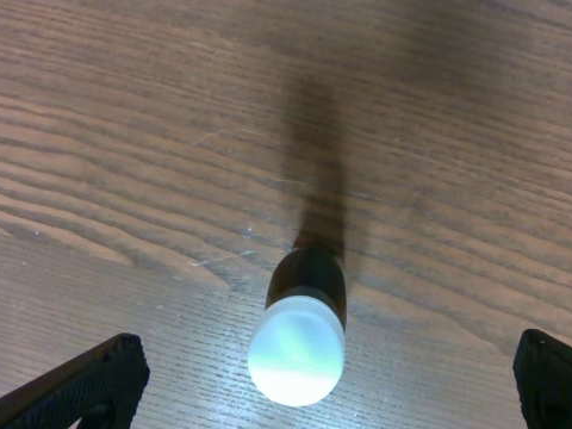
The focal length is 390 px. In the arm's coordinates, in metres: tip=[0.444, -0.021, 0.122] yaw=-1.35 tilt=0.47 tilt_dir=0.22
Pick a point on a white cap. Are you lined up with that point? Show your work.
White cap: at (296, 361)
Where the gripper would land: (318, 331)
Offset right in the picture ≈ -0.007 m
Offset up in the picture ≈ -0.009 m
Picture right, in the arm's axes = (cos(yaw), sin(yaw)) = (cos(-1.35), sin(-1.35)) = (0.219, -0.976)
Picture up, in the arm's axes = (-sin(yaw), cos(yaw)) = (0.976, 0.219)
Move = offset right × picture right + offset up × picture up = -0.007 × (0.219, -0.976) + (-0.009) × (0.976, 0.219) = (-0.010, 0.005) m
Target = tip + move = (0.444, -0.021) + (-0.010, 0.005) = (0.434, -0.016) m
Distance to move = √((-0.010)² + 0.005²) = 0.011 m
Lined up (within 0.02 m)? 0.011 < 0.02, so yes
